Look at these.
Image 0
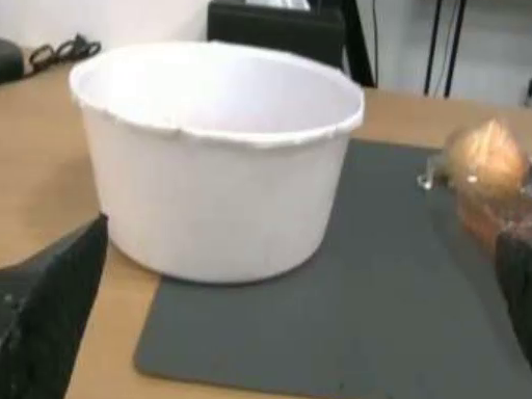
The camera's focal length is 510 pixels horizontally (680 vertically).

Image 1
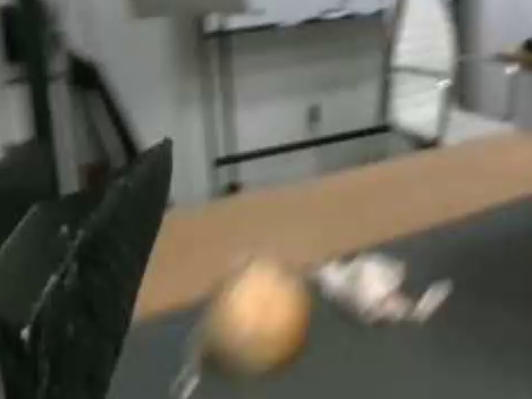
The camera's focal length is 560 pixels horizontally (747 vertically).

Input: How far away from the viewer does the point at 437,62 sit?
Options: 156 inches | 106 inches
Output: 106 inches
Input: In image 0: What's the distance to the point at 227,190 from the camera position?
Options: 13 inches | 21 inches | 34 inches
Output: 13 inches
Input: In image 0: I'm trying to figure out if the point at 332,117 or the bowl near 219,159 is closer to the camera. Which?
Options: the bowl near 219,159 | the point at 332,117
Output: the bowl near 219,159
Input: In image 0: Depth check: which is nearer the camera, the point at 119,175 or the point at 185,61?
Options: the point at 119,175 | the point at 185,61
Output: the point at 119,175
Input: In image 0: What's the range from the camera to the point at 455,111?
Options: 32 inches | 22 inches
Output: 32 inches
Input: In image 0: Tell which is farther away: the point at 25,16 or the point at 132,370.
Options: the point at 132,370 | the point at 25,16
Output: the point at 25,16
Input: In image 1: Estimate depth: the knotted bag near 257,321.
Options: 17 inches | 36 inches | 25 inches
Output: 17 inches
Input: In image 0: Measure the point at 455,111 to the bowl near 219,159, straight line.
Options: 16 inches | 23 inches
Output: 23 inches
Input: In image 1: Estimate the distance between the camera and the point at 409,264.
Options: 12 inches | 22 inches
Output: 22 inches
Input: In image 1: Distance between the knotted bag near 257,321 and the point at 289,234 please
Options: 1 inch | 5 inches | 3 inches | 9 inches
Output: 9 inches
